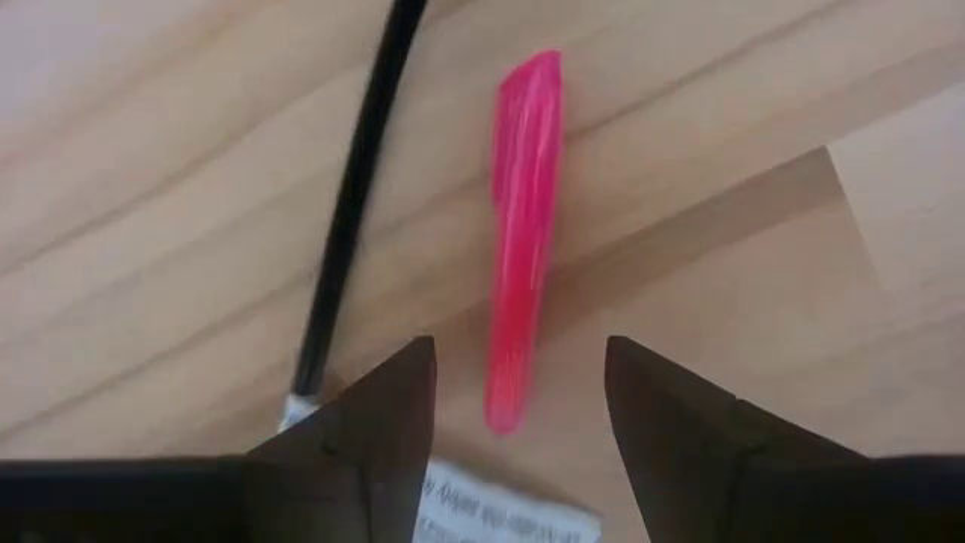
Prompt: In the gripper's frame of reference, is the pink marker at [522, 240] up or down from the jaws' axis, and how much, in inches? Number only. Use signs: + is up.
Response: 0.9

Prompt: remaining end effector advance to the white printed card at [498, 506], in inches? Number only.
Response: 0.3

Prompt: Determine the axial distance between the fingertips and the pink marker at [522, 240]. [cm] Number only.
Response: 1.7

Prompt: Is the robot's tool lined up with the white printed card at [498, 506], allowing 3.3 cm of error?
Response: No

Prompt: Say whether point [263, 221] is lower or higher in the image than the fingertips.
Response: Higher

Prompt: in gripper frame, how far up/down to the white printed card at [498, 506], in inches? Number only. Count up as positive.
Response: -2.0

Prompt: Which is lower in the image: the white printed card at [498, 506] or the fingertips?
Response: The white printed card at [498, 506]

